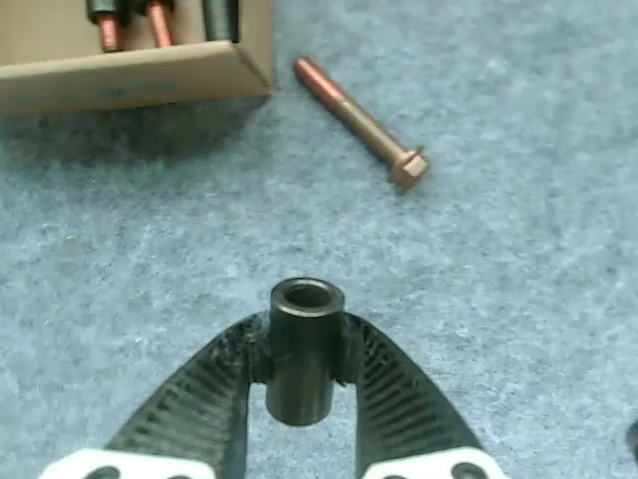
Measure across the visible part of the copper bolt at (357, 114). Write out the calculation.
Real size ≈ 7.4 cm
Endpoints: (300, 57), (420, 177)
Apparent size = √((420 - 300)² + (177 - 57)²) = 170 px
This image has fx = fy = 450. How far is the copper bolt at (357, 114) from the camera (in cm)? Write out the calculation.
Depth = focal length × real size / apparent size = 450 × 7.4 / 170 = 19.6 cm
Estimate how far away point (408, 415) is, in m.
0.088
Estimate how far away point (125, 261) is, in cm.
21.9
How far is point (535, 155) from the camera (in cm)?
18.8
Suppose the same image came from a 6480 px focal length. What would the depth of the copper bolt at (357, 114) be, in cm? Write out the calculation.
Depth = focal length × real size / apparent size = 6480 × 7.4 / 170 = 282.1 cm
